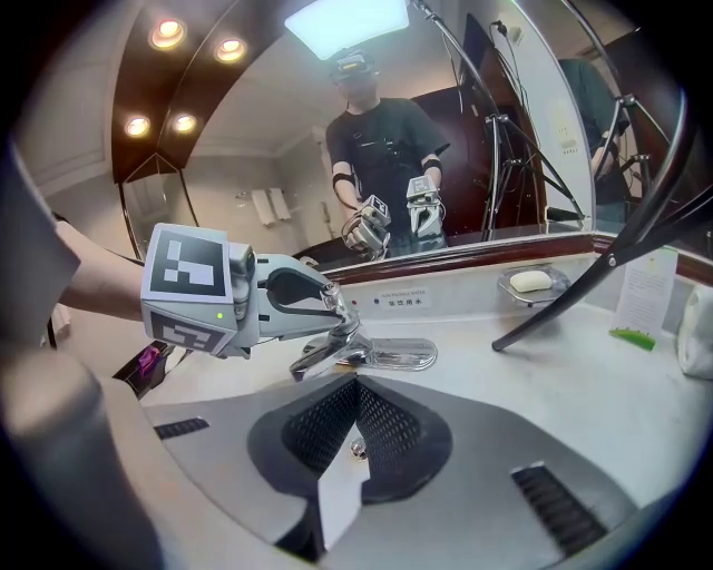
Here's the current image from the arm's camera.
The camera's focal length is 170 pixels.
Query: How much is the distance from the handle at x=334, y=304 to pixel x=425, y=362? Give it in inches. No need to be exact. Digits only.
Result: 6
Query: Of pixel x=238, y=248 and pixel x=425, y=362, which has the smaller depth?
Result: pixel x=238, y=248
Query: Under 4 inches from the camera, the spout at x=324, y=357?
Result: No.
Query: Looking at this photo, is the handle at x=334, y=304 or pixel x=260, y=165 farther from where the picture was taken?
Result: pixel x=260, y=165
